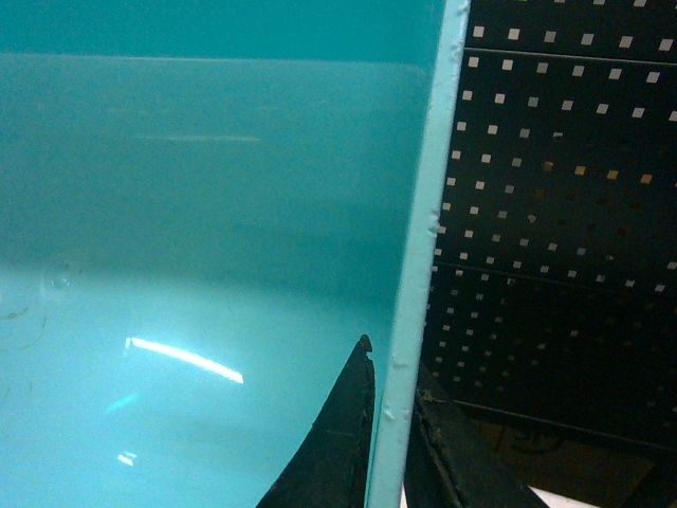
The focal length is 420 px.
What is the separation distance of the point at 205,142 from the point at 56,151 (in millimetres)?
69

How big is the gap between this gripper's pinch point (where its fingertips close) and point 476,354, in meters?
0.65

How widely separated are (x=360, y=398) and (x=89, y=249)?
0.510 feet

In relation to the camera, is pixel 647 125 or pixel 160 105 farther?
pixel 647 125

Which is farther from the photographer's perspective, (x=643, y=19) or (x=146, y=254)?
(x=643, y=19)

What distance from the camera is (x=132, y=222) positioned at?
7.09 inches

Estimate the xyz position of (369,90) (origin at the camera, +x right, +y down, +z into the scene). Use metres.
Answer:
(0.009, -0.065, 0.158)

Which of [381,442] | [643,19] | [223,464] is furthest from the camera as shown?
[643,19]

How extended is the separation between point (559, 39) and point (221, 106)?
0.43m

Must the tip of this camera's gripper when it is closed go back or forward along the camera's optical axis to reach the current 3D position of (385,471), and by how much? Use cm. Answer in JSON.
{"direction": "back", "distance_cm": 3.5}

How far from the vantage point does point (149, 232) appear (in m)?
0.18

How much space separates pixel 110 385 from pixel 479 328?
1.978 ft

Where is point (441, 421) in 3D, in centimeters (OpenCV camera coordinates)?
(1.7, 2.8, 7.4)

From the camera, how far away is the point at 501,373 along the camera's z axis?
0.72 meters

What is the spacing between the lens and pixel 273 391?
0.509 ft

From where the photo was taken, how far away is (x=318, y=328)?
0.16m

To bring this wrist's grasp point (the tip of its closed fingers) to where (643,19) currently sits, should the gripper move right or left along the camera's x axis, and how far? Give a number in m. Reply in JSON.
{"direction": "right", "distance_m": 0.297}

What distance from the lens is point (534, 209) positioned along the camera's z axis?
22.03 inches

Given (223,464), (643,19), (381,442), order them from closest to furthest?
(381,442), (223,464), (643,19)

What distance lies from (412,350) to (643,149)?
54.6 centimetres

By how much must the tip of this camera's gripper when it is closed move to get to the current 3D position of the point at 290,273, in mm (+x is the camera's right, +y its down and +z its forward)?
(-31, -19, 64)

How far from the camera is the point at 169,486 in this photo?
0.496 ft

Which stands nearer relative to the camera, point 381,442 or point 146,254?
point 381,442

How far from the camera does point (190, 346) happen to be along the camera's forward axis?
0.17m

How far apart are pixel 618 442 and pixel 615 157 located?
0.50 m

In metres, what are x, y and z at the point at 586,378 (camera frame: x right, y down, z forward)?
(0.385, 0.186, 0.674)

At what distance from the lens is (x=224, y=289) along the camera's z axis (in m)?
0.17
